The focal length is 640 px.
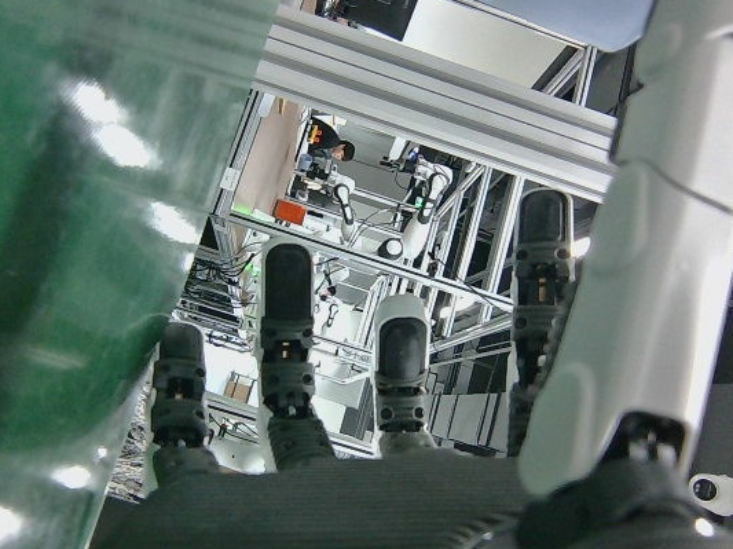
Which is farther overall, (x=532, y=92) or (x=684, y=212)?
(x=532, y=92)

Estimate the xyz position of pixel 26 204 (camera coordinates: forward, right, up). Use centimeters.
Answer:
(10.9, -5.9, 1.2)

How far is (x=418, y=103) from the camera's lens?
49.0cm

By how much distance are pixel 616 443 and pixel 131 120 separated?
4.92 inches

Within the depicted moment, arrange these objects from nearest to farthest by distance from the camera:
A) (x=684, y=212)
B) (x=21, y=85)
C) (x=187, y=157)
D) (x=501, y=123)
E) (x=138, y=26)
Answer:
(x=21, y=85) → (x=138, y=26) → (x=684, y=212) → (x=187, y=157) → (x=501, y=123)

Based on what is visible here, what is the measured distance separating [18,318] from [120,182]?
0.136 feet

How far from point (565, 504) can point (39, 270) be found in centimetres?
12.1

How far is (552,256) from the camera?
200mm

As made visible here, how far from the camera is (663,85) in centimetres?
15.7

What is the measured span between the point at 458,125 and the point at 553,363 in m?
0.41

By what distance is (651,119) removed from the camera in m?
0.16

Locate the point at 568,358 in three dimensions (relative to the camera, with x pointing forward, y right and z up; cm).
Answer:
(9.8, 3.1, -1.3)

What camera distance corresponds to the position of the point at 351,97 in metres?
0.48

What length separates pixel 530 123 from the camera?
1.639ft

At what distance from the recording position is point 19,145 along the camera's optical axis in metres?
0.10

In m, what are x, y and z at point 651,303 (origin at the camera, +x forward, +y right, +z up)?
(0.146, 0.064, -0.007)

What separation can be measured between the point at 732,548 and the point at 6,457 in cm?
15.8

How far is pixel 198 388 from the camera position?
229mm

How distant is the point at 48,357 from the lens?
0.477 feet

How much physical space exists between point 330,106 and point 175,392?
320 mm

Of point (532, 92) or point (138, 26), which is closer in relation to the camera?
point (138, 26)

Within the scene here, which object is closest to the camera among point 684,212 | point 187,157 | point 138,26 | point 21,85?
point 21,85

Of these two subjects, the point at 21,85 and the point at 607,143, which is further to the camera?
the point at 607,143
